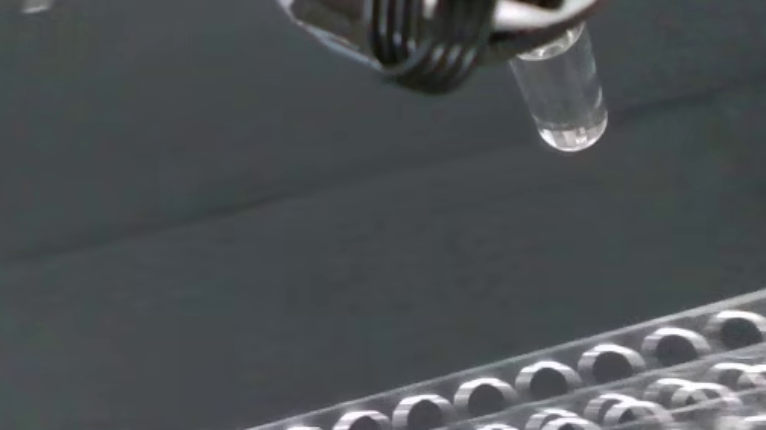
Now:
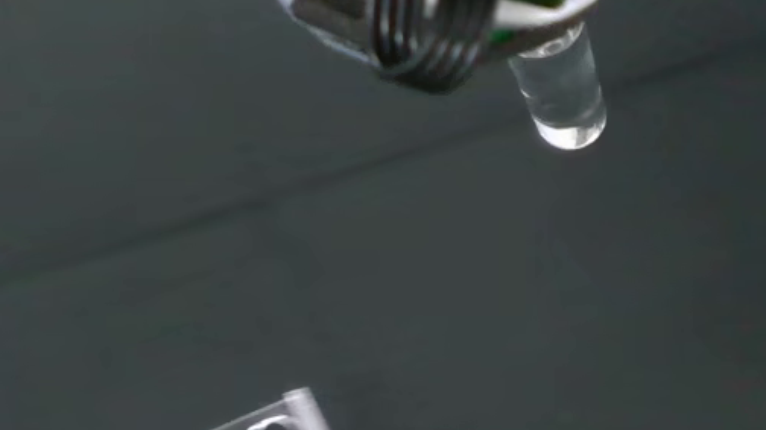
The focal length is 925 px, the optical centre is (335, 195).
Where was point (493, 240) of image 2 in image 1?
out of view
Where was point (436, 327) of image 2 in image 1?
out of view
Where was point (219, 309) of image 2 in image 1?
[666, 200]
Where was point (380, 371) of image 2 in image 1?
out of view
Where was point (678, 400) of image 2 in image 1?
out of view
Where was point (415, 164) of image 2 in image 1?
out of view
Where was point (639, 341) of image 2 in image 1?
out of view
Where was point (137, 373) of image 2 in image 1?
[585, 253]
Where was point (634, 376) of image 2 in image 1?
out of view
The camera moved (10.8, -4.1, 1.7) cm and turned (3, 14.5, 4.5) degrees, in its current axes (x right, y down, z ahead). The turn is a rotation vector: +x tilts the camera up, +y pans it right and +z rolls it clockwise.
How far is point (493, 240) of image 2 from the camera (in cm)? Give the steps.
Same point in image 1: out of view, so can't triangulate
Depth: about 50.7 cm
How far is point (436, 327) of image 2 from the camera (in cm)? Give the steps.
Same point in image 1: out of view, so can't triangulate
Depth: about 46.9 cm
